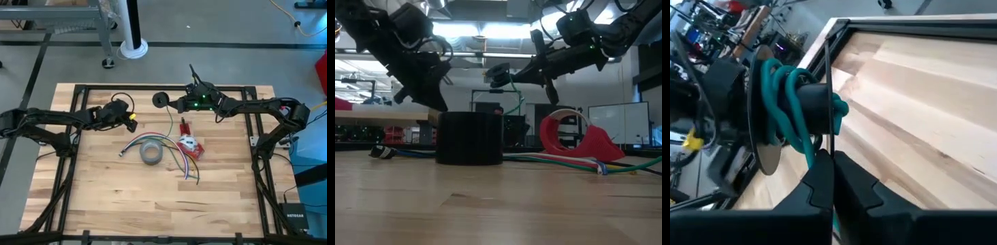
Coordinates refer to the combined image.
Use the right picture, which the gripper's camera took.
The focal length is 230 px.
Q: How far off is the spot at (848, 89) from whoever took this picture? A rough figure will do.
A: Seen from the camera, the spot at (848, 89) lies at a depth of 18in.
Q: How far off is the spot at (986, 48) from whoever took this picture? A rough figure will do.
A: Seen from the camera, the spot at (986, 48) lies at a depth of 12in.
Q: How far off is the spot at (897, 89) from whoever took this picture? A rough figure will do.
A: Seen from the camera, the spot at (897, 89) lies at a depth of 15in.
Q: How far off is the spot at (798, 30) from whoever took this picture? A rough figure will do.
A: Seen from the camera, the spot at (798, 30) lies at a depth of 139in.
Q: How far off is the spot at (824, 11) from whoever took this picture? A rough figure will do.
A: Seen from the camera, the spot at (824, 11) lies at a depth of 122in.
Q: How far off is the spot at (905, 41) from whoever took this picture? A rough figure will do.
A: Seen from the camera, the spot at (905, 41) lies at a depth of 16in.
